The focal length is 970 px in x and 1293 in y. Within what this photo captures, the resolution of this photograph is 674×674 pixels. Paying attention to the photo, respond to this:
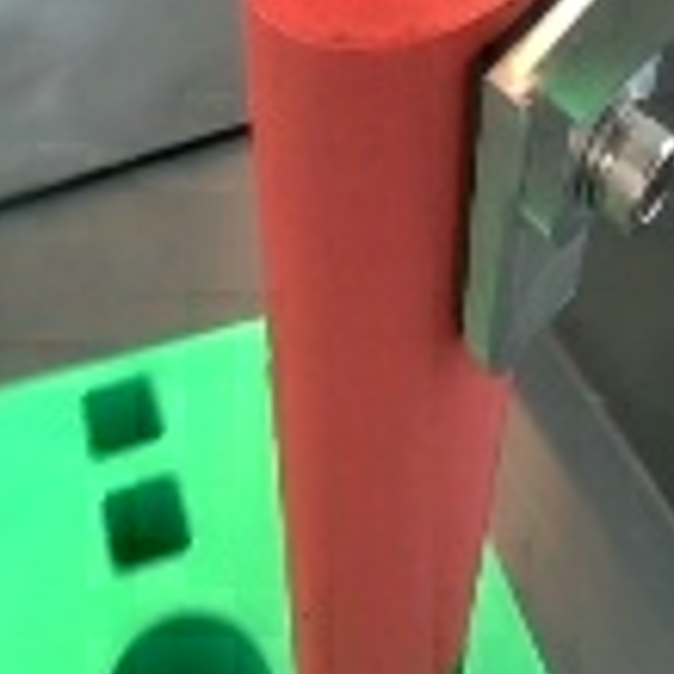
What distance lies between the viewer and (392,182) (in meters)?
0.129

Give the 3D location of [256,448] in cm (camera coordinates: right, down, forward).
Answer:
(-2.9, 3.1, 35.1)

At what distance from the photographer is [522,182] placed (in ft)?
0.405

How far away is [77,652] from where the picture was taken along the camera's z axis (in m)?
0.301

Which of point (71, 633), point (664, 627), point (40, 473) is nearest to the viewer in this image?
point (71, 633)

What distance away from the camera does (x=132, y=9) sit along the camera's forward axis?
20.20 inches

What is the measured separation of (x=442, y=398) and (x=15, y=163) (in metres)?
0.381

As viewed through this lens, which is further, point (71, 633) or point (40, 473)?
point (40, 473)

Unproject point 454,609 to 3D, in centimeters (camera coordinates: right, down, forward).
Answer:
(2.6, 4.5, 21.2)

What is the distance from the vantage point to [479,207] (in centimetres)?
13.1

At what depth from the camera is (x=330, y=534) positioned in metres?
0.180

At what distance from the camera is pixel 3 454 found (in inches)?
13.45

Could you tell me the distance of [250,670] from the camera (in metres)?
0.317

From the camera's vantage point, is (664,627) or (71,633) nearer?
(71,633)

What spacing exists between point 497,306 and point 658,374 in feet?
0.983

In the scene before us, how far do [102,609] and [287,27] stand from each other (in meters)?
0.222

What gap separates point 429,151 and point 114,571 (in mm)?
255

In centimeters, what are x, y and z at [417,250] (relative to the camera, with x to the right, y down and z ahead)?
(1.1, -0.9, 13.7)

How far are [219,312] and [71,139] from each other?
4.38 inches

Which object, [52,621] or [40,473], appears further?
[40,473]

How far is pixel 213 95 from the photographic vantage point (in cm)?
52.6

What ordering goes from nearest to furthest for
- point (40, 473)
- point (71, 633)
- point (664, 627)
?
point (71, 633) < point (40, 473) < point (664, 627)
